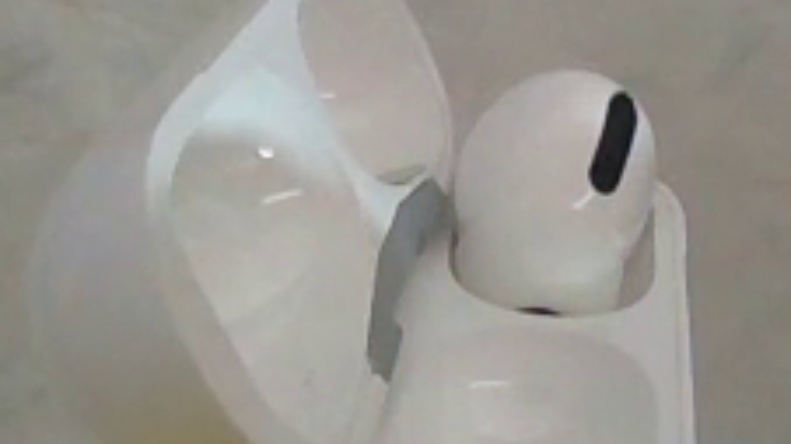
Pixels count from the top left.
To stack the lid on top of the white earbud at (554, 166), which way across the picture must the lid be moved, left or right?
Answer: Right.
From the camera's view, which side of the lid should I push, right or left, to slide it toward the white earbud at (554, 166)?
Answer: Left.
